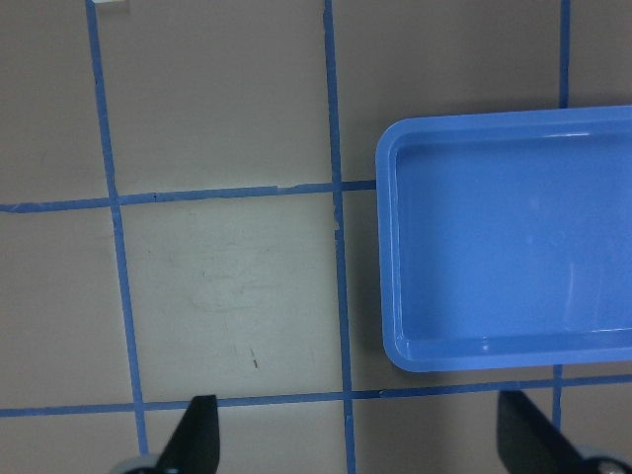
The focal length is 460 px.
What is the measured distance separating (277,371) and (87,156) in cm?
31.5

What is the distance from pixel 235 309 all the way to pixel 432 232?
0.766ft

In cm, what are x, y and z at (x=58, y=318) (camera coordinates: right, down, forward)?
(-29.5, 9.3, 51.4)

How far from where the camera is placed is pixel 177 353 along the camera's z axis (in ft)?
1.703

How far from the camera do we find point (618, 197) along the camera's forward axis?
49.0 cm

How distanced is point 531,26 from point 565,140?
12.3 cm

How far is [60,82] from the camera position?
1.566ft

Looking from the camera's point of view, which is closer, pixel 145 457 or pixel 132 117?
pixel 132 117

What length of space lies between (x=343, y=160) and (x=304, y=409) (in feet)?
0.943

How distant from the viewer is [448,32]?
0.468 m

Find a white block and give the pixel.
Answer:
[101,0]

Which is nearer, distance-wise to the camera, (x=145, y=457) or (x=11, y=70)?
(x=11, y=70)

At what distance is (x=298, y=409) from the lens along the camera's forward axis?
0.529m

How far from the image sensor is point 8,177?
49.2 cm

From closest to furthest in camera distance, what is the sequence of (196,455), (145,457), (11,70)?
(196,455), (11,70), (145,457)

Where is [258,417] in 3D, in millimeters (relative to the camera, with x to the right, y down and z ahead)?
(-72, 210, 530)

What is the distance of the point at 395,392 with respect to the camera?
1.723ft

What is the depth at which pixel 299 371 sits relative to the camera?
20.54 inches

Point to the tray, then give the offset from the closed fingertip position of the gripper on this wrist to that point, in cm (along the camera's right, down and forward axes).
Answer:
(514, 247), offset (20.0, -4.6, 33.8)
